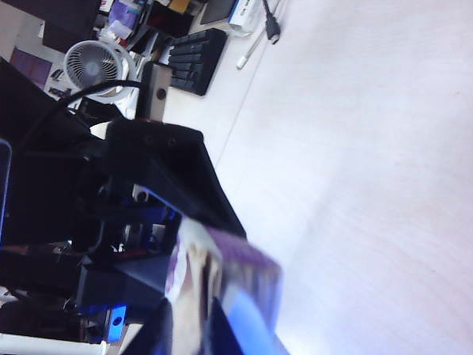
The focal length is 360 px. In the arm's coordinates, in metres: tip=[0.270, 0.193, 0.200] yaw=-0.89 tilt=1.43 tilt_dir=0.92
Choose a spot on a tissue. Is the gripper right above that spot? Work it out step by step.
Tissue: at (199, 279)
Spot straight below the gripper: (246, 317)
Offset right in the image: about -0.005 m
Offset up in the image: about 0.009 m
Image right, in the arm's axes = (cos(yaw), sin(yaw)) = (cos(-0.89), sin(-0.89)) = (0.629, -0.777)
Image up, in the arm's axes = (-sin(yaw), cos(yaw)) = (0.777, 0.629)
Move = offset right * image right + offset up * image up = -0.005 * (0.629, -0.777) + 0.009 * (0.777, 0.629) = (0.004, 0.010) m
Goal = tip + move = (0.270, 0.193) + (0.004, 0.010) = (0.274, 0.203) m
Distance to move = sqrt(0.004^2 + 0.010^2) = 0.011 m
Lined up (within 0.02 m)? 0.011 < 0.02, so yes
